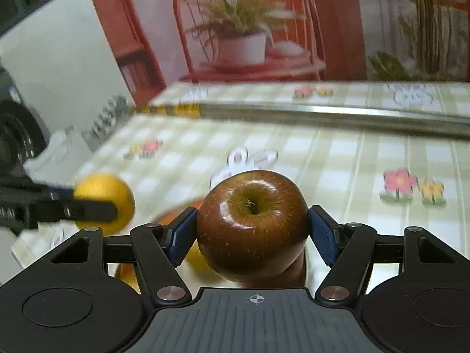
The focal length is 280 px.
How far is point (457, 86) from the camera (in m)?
0.412
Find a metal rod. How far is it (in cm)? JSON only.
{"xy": [400, 122], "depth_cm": 34.4}
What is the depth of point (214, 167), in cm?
40.0
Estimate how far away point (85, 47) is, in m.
1.188
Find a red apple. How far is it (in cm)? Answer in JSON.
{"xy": [252, 224], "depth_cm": 11.4}
